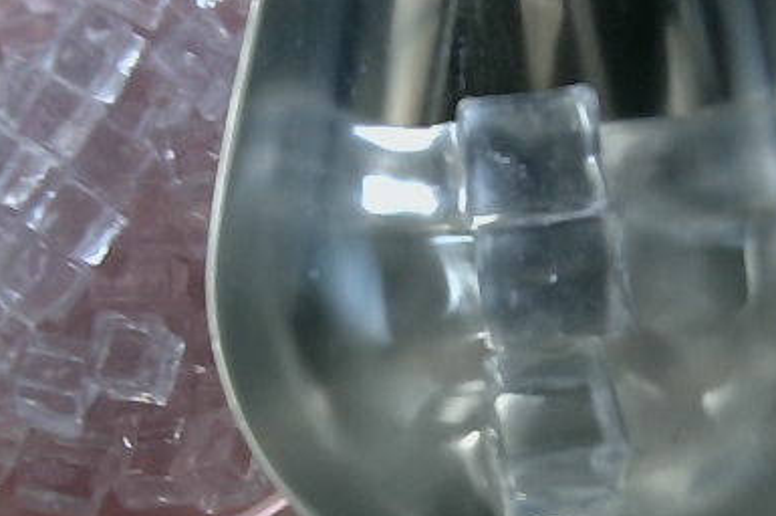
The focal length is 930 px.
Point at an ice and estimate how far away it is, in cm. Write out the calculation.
Pixel: (561, 448)
Edges: (491, 452), (625, 434)
Size in pixels = √((625 - 491)² + (452 - 434)²) = 135 px
Real size ≈ 1.8 cm
Depth = focal length · real size / size in pixels = 930 · 1.8 / 135 = 12.4 cm
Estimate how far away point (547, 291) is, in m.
0.13
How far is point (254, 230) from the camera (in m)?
0.13
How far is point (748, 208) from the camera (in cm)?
14.3
